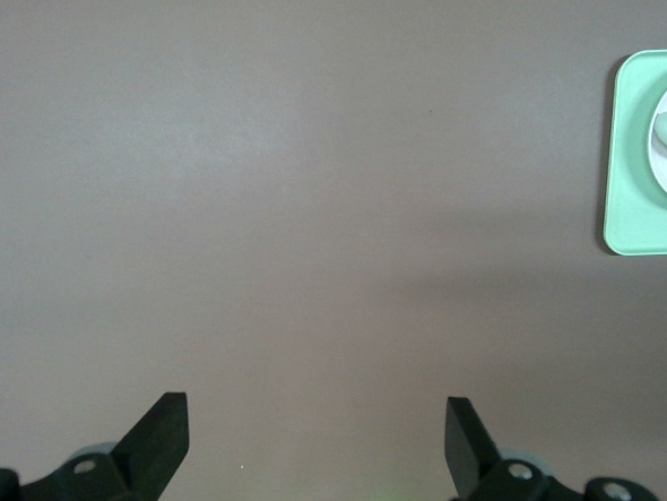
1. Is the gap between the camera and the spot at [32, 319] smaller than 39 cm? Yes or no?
No
